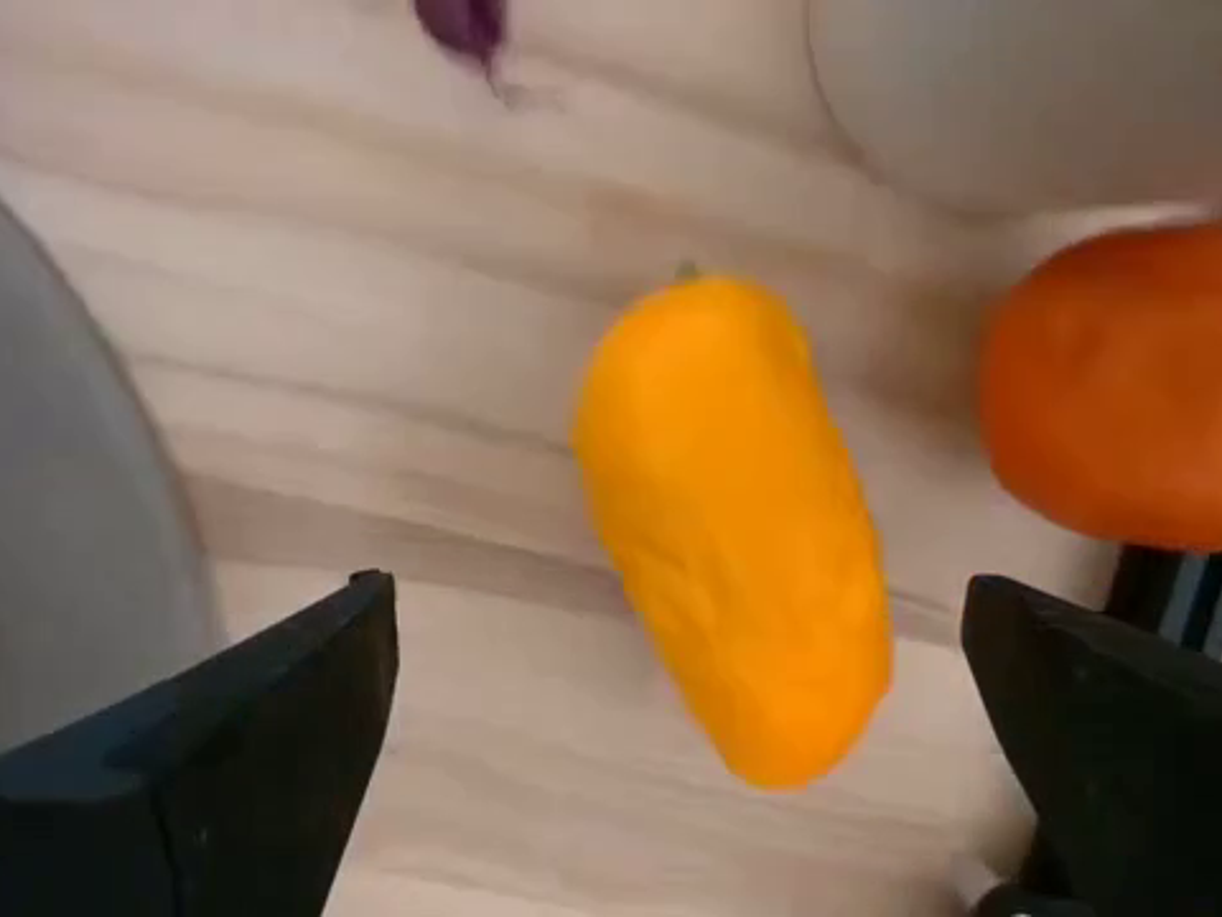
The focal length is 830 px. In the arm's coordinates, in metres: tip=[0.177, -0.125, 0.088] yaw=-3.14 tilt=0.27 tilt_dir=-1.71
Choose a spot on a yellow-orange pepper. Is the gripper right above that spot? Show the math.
Yellow-orange pepper: at (739, 533)
Spot straight below the gripper: (661, 538)
Offset right in the image ~ 0.015 m
Offset up in the image ~ 0.001 m
Image right, in the arm's axes = (cos(yaw), sin(yaw)) = (cos(-3.14), sin(-3.14)) = (-1.000, -0.002)
Image up, in the arm's axes = (-sin(yaw), cos(yaw)) = (0.002, -1.000)
Move = offset right * image right + offset up * image up = 0.015 * (-1.000, -0.002) + 0.001 * (0.002, -1.000) = (-0.015, -0.001) m
Goal = tip + move = (0.177, -0.125) + (-0.015, -0.001) = (0.162, -0.126) m
Distance to move = sqrt((-0.015)**2 + (-0.001)**2) = 0.015 m
Lined up (within 0.02 m)? 0.015 < 0.02, so yes
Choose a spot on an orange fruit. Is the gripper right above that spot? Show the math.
Orange fruit: at (1187, 383)
Spot straight below the gripper: (661, 538)
Offset right in the image ~ 0.097 m
Offset up in the image ~ 0.030 m
Image right, in the arm's axes = (cos(yaw), sin(yaw)) = (cos(-3.14), sin(-3.14)) = (-1.000, -0.002)
Image up, in the arm's axes = (-sin(yaw), cos(yaw)) = (0.002, -1.000)
Move = offset right * image right + offset up * image up = 0.097 * (-1.000, -0.002) + 0.030 * (0.002, -1.000) = (-0.097, -0.030) m
Goal = tip + move = (0.177, -0.125) + (-0.097, -0.030) = (0.080, -0.155) m
Distance to move = sqrt((-0.097)**2 + (-0.030)**2) = 0.102 m
Lined up (within 0.02 m)? 0.102 >= 0.02, so no
